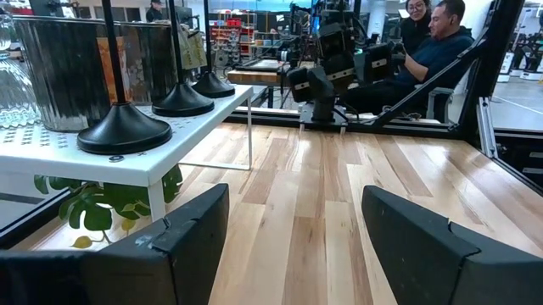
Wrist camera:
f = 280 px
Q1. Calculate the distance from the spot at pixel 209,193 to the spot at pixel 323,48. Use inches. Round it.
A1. 19 inches

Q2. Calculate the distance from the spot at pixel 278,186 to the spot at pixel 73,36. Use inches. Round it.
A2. 14 inches

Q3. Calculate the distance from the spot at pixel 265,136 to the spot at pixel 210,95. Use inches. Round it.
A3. 13 inches

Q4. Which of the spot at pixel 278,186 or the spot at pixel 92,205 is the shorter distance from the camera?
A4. the spot at pixel 92,205

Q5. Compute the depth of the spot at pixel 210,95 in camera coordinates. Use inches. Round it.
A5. 15 inches

